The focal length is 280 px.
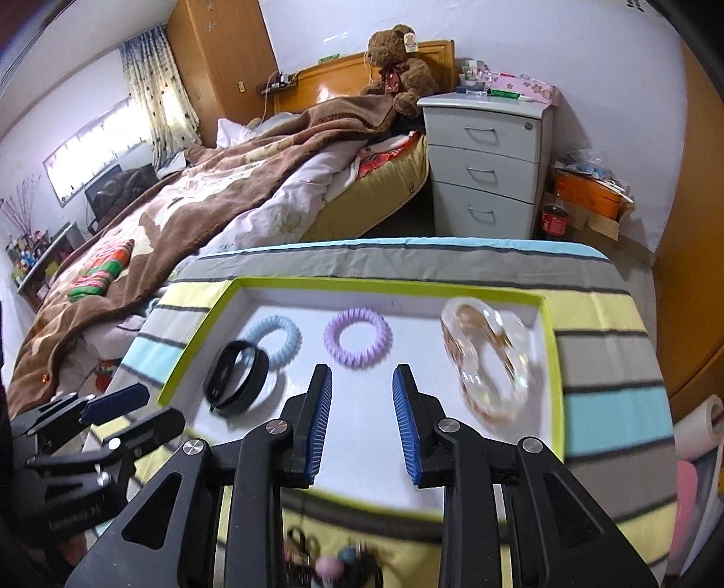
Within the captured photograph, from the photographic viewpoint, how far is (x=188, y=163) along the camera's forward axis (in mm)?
1804

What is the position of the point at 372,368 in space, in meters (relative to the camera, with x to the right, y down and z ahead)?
(0.009, 0.046, 0.197)

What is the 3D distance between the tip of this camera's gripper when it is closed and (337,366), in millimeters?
77

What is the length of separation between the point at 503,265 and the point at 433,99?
2.482 ft

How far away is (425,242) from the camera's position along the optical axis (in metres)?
0.287

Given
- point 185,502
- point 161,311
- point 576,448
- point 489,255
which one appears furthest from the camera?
point 161,311

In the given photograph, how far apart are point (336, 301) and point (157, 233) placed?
81.6 cm

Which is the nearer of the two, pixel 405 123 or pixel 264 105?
pixel 405 123

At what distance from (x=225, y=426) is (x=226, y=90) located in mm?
2170

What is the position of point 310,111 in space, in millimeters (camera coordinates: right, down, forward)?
(-212, -816, 967)

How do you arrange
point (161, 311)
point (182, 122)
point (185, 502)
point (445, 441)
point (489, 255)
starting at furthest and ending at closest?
point (182, 122)
point (161, 311)
point (489, 255)
point (445, 441)
point (185, 502)

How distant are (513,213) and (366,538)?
929mm

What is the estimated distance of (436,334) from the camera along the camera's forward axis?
0.207 m

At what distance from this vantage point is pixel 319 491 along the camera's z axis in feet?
0.394

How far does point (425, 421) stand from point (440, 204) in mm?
1003

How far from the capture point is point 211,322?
0.231m

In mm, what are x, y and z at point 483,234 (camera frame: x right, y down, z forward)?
(444, -252, 917)

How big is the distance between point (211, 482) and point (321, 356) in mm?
153

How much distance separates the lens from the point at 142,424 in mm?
100

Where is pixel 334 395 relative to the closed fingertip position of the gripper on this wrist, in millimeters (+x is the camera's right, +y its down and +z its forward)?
(-19, 28, 58)

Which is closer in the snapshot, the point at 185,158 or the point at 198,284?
the point at 198,284

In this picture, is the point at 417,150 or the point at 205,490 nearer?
the point at 205,490

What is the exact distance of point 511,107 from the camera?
1.795ft

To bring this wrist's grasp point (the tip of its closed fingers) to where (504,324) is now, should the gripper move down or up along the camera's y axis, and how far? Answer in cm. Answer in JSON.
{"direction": "up", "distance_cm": 2.4}

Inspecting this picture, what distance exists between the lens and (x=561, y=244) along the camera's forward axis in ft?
0.813

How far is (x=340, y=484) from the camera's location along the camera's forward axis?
14.4cm

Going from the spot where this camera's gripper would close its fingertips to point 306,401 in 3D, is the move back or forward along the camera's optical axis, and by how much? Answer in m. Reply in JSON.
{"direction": "back", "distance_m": 0.037}
